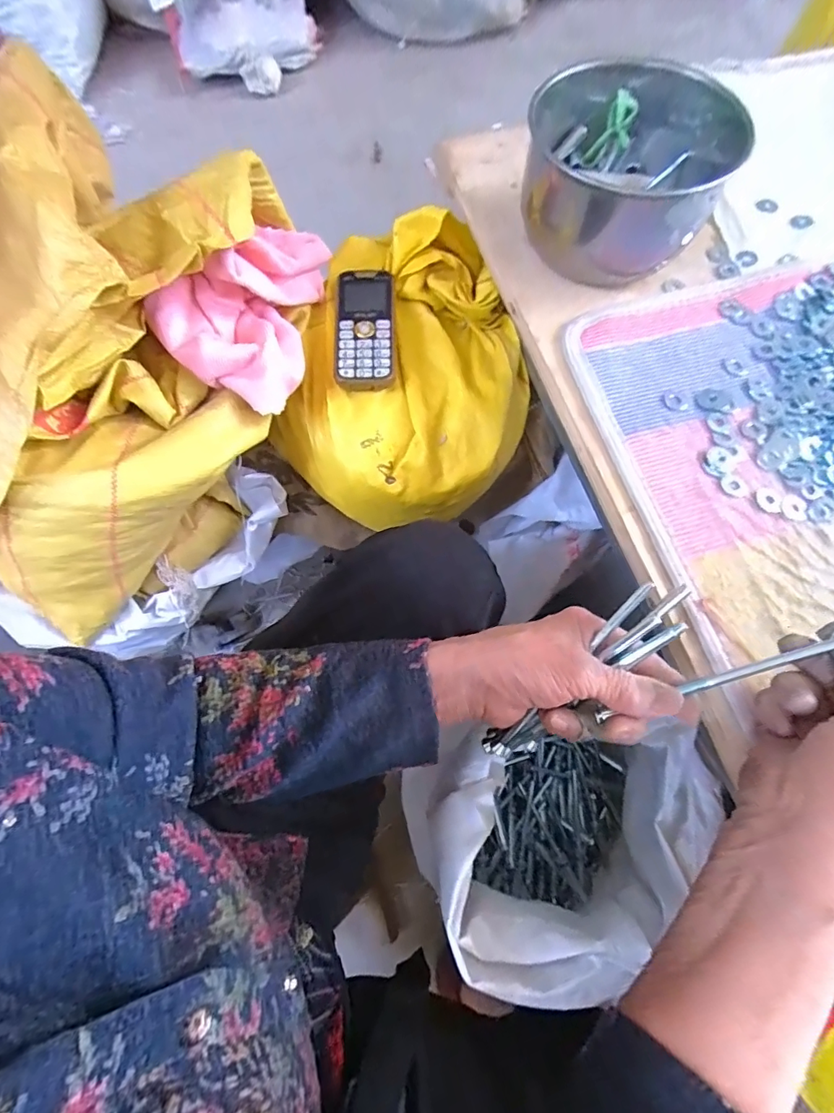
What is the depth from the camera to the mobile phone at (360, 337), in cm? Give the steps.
Edge pixels: (364, 270), (364, 389)
Actual span across the view ≈ 11.7 cm
Span in the image = 389 - 270 = 119 px
Focal length ≈ 470 px
Depth = focal length · actual span / span in the image = 470 · 11.7 / 119 = 46.2 cm
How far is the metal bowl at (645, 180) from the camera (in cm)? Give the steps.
Edge pixels: (529, 145), (754, 145)
Actual span across the view ≈ 19.4 cm
Span in the image = 754 - 529 = 225 px
Depth = focal length · actual span / span in the image = 470 · 19.4 / 225 = 40.5 cm
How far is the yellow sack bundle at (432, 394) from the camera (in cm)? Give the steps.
Edge pixels: (399, 216), (399, 527)
Actual span across the view ≈ 33.0 cm
Span in the image = 527 - 216 = 311 px
Depth = focal length · actual span / span in the image = 470 · 33.0 / 311 = 49.9 cm
